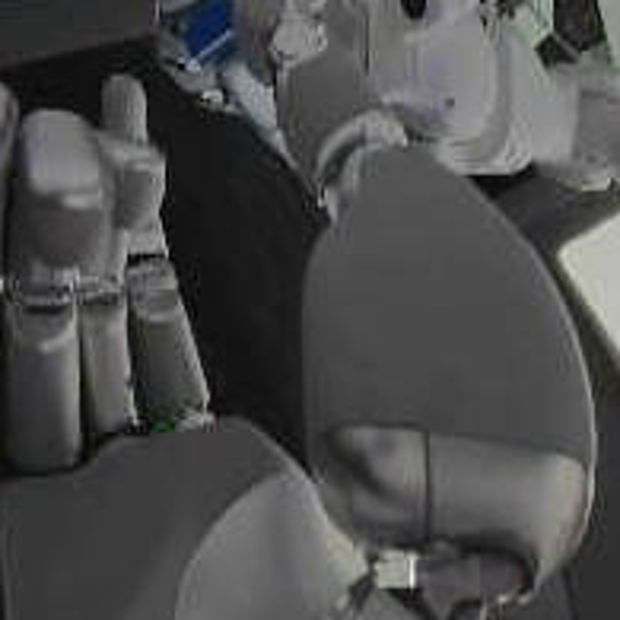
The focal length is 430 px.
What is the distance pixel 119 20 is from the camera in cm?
46.8

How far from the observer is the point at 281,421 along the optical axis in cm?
156.6

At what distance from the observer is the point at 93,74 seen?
945 millimetres

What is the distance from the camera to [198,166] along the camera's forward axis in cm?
140.9

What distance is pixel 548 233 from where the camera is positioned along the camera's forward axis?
2.64 meters

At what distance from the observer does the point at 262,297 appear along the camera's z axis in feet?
5.33

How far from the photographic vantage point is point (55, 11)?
30.8cm

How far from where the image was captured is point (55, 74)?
809 millimetres
